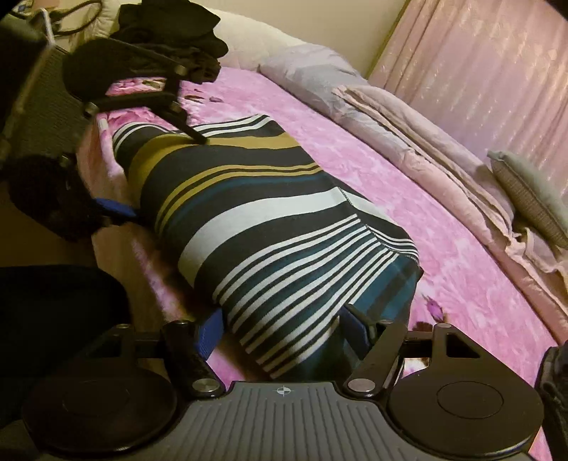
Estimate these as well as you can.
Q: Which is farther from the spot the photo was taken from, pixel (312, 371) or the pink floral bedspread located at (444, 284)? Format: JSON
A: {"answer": "pink floral bedspread located at (444, 284)"}
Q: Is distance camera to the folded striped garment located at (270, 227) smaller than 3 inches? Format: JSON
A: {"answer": false}
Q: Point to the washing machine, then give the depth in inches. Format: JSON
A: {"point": null, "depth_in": null}
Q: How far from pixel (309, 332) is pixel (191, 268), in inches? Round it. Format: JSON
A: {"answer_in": 3}
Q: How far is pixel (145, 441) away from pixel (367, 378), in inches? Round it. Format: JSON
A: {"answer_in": 2}
